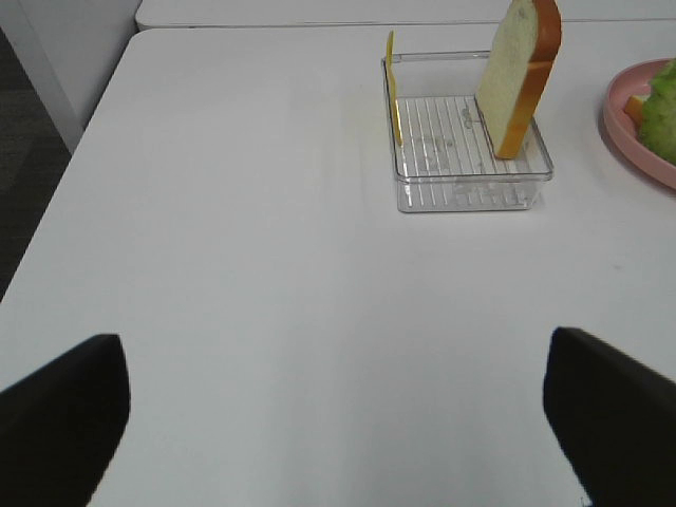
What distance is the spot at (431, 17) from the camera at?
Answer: ~700 mm
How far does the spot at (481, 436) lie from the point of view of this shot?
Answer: ~347 mm
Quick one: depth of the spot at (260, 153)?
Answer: ~531 mm
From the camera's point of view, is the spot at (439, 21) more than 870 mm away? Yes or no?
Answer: no
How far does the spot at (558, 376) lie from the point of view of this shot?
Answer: ~115 mm
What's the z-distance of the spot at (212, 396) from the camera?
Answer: ~367 mm
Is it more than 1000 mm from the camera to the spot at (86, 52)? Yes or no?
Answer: no
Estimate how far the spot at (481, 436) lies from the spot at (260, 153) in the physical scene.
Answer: ~331 mm
